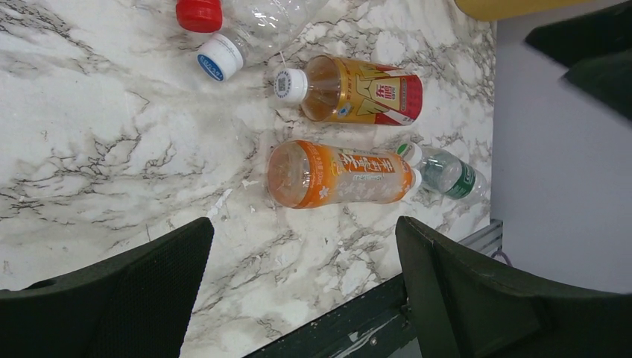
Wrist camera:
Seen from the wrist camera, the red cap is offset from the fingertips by 7 cm to the left.
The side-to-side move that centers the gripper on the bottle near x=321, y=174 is 1 cm to the right.
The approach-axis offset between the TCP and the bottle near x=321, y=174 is 11 cm.
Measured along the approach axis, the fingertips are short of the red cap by 16 cm.
